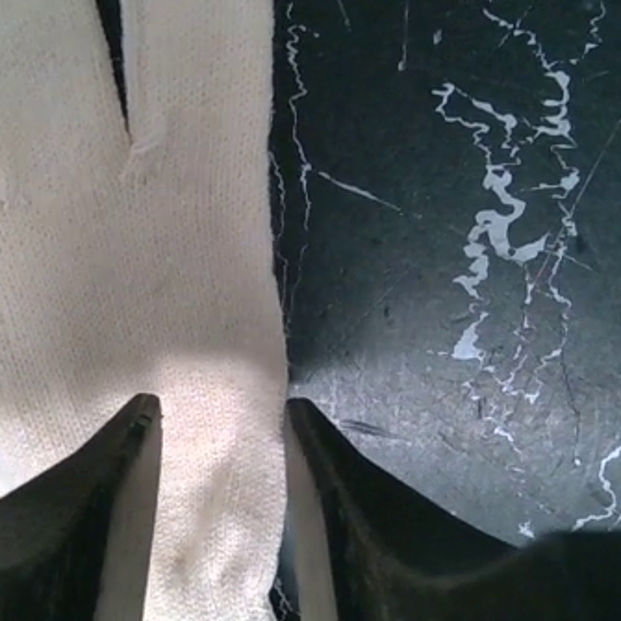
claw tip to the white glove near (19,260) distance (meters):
0.051
